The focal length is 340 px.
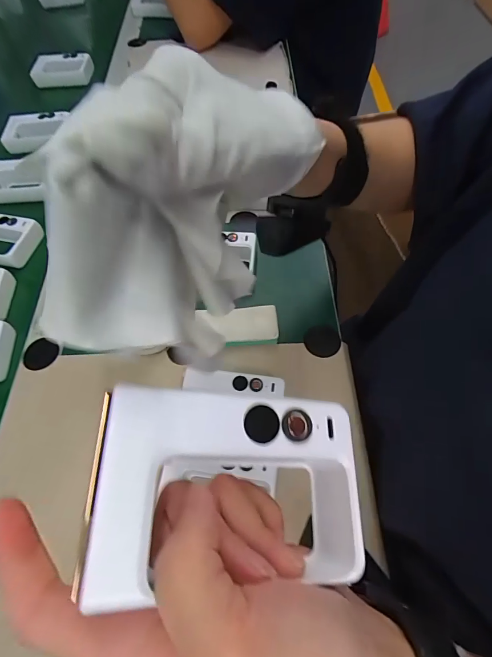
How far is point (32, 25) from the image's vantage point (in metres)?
0.99

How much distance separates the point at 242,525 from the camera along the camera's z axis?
0.421ft

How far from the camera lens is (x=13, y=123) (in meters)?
0.55

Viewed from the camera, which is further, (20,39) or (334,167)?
(20,39)

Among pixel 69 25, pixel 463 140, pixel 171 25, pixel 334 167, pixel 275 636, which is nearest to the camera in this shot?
pixel 275 636

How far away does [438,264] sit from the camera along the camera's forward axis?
256 mm

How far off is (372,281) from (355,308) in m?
0.07

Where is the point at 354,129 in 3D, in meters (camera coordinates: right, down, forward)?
(0.070, -0.129, 0.224)

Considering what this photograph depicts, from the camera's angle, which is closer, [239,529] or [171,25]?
[239,529]

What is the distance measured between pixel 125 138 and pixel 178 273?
40 millimetres

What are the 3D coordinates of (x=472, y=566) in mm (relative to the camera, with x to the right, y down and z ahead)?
(124, 130, 189)

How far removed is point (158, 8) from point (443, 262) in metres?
0.87

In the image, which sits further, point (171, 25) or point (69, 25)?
point (69, 25)

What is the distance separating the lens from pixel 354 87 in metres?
1.07

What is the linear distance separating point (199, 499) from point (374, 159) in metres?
0.28

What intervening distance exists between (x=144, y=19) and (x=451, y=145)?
2.717ft

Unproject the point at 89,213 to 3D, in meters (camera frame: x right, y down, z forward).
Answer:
(-0.040, -0.029, 0.087)

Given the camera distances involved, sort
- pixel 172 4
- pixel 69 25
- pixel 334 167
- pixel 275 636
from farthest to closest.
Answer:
pixel 69 25, pixel 172 4, pixel 334 167, pixel 275 636

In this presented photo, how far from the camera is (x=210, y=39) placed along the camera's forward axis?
0.67 m

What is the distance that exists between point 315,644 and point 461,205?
264mm

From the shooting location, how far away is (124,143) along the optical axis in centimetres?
9.0

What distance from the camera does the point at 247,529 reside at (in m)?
0.13

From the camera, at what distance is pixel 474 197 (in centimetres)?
23.2
